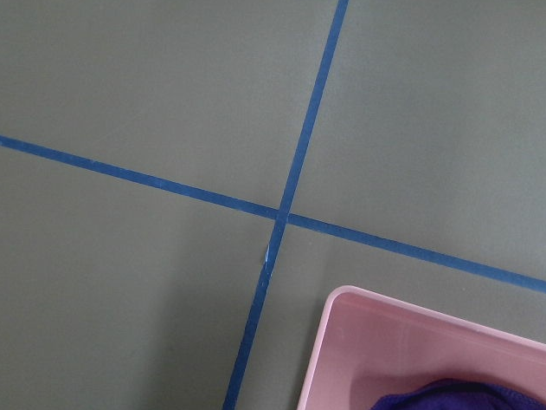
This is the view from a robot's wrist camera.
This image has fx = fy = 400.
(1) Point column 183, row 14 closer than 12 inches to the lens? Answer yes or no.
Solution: no
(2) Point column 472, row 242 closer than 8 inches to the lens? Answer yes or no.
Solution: no
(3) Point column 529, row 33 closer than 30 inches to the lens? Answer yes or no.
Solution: yes
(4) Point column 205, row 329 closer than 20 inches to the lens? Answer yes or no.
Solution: yes
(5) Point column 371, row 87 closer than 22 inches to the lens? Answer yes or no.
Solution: yes
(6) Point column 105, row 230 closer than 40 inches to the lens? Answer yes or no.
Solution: yes
